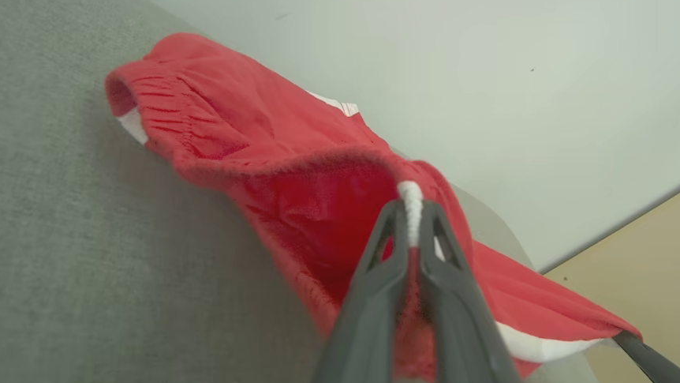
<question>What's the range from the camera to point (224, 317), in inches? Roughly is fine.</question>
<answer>7 inches.</answer>
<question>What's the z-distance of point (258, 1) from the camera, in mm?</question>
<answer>490 millimeters.</answer>
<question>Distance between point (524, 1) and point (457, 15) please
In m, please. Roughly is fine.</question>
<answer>0.11 meters.</answer>
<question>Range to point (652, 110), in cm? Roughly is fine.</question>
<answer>75 centimeters.</answer>
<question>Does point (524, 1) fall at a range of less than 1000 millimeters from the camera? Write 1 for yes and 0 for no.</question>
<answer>1</answer>
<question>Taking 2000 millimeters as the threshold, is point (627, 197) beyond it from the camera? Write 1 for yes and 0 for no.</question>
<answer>0</answer>
